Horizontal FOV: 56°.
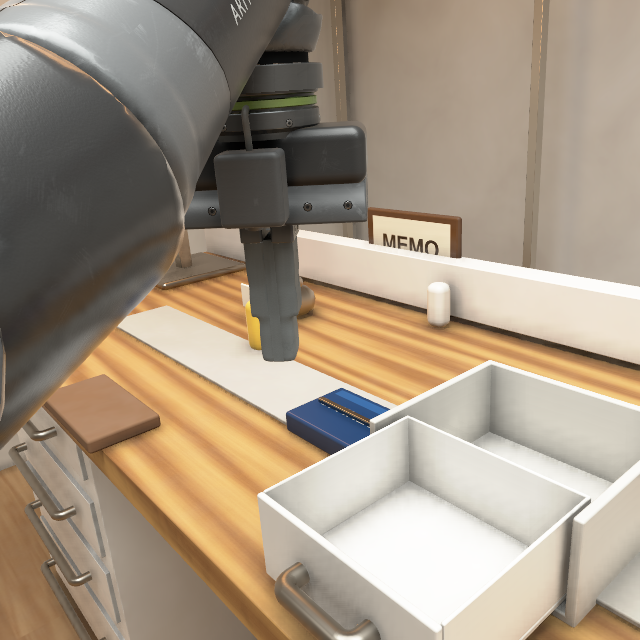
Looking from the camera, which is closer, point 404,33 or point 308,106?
point 308,106

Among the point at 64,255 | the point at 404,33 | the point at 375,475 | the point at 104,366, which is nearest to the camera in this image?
the point at 64,255

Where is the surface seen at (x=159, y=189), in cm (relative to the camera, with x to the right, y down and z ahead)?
(-3.8, -3.1, 14.1)

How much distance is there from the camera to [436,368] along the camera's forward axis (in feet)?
2.769

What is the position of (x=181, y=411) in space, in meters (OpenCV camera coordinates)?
(-0.178, 0.118, 0.773)

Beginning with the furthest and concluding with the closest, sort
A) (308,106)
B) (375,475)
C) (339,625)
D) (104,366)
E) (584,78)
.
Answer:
(584,78), (104,366), (375,475), (339,625), (308,106)

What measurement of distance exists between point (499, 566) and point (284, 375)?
1.429ft

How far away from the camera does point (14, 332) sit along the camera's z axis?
10.8cm

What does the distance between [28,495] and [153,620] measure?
3.327 ft

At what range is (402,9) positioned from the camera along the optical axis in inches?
93.07

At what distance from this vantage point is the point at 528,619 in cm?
39.9

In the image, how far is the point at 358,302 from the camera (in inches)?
45.28

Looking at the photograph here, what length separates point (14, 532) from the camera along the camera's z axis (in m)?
1.755

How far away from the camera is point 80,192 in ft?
0.394

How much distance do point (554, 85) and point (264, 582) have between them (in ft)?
6.457

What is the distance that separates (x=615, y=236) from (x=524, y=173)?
0.391m

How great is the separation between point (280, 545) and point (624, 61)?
1.897m

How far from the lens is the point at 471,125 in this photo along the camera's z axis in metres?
2.262

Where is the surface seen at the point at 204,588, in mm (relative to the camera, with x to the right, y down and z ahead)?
(-228, 531, 1189)

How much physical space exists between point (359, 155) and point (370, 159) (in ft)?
8.224

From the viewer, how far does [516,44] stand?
2.043 meters

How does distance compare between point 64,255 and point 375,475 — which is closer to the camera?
point 64,255

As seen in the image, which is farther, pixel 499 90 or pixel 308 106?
pixel 499 90
